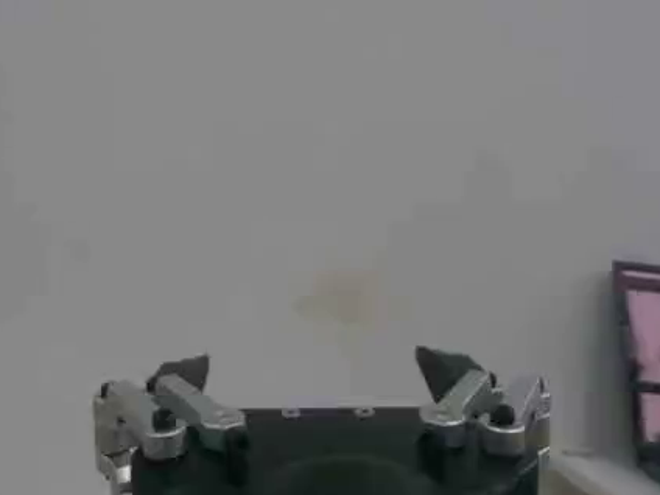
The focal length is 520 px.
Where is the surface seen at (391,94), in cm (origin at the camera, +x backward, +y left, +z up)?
(-68.3, -8.0, 20.1)

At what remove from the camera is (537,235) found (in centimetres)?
70.3

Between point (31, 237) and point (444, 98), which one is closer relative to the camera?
point (31, 237)

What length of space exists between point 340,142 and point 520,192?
251 millimetres

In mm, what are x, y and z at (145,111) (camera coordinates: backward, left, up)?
(-627, 231, 170)

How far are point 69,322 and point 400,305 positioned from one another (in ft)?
1.334

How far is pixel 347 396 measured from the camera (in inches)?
25.40

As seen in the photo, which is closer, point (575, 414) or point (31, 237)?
point (31, 237)

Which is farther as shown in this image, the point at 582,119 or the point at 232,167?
the point at 582,119

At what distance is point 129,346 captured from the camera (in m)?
0.605

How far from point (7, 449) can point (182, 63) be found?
1.674 ft

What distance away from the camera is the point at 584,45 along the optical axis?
0.737 meters

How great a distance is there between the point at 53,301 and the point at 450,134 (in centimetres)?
54.2

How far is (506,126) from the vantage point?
707 mm

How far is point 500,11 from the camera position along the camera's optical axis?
71.9cm

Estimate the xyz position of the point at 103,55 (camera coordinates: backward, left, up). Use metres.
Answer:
(-0.624, 0.284, 0.241)

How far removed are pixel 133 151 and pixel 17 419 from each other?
1.133ft

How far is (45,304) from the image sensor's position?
592mm

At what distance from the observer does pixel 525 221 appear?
701 mm

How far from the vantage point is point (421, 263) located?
2.205ft

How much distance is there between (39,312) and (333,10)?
532 millimetres
